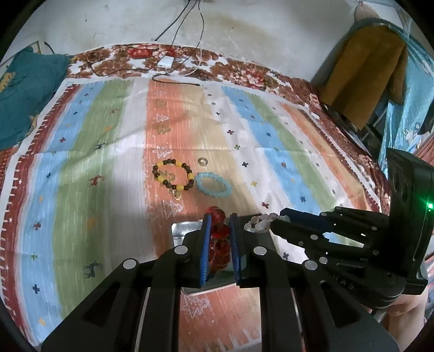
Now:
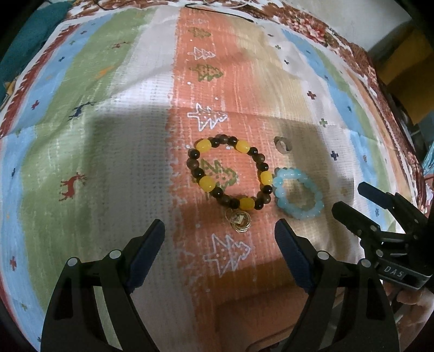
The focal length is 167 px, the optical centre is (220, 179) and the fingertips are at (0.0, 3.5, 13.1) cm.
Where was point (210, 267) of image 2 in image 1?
[161, 214]
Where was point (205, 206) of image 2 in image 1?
[160, 188]
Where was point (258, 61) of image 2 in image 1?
[194, 118]
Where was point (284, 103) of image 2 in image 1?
[207, 140]
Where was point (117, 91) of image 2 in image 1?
[118, 139]
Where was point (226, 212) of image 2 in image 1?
[170, 191]
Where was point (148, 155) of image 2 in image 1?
[134, 168]
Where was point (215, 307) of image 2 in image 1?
[164, 236]
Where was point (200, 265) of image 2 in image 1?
[156, 212]
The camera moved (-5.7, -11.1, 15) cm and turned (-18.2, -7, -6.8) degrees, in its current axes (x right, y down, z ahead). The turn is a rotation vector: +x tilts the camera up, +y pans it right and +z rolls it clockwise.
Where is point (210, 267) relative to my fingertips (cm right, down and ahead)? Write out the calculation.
Match in image 1: (161, 214)
Lens distortion: noticeable, but triangulation still works here
Without the rotation = (161, 214) rotated by (18.2, 7, 6.8) degrees = (183, 154)
Parallax in y = 154 - 267 = -113 px
Pixels from centre = 154 - 179 = -25 px
Depth = (focal length * move down - pixels from centre * move ahead) / parallax = (167 * (-11.1) - (-25) * 15) / (-113) = (-1853.7 - (-375)) / (-113) = -1478.7 / (-113) = 13.1 cm
Right of the camera: about -0.8 cm
Down from the camera: about 7.8 cm
From the fingertips = (right, down, depth) - fingertips = (-0.8, 7.8, 13.1) - (0.0, 3.5, 13.1) = (-0.8, 4.3, 0.0) cm
Between the fingers? no
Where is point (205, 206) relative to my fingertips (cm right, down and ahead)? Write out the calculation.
Match in image 1: (160, 188)
Lens distortion: small
Without the rotation = (160, 188) rotated by (18.2, 7, 6.8) degrees = (183, 128)
Parallax in y = 128 - 206 = -78 px
Pixels from centre = 128 - 179 = -51 px
Depth = (focal length * move down - pixels from centre * move ahead) / parallax = (167 * (-11.1) - (-51) * 15) / (-78) = (-1853.7 - (-765)) / (-78) = -1088.7 / (-78) = 14.0 cm
Right of the camera = (x - centre x) * depth / focal length = (205 - 220) * 14.0 / 167 = -1.3 cm
Down from the camera = (y - centre y) * depth / focal length = (206 - 179) * 14.0 / 167 = 2.3 cm
From the fingertips = (right, down, depth) - fingertips = (-1.3, 2.3, 14.0) - (0.0, 3.5, 13.1) = (-1.3, -1.2, 0.9) cm
Between the fingers? maybe
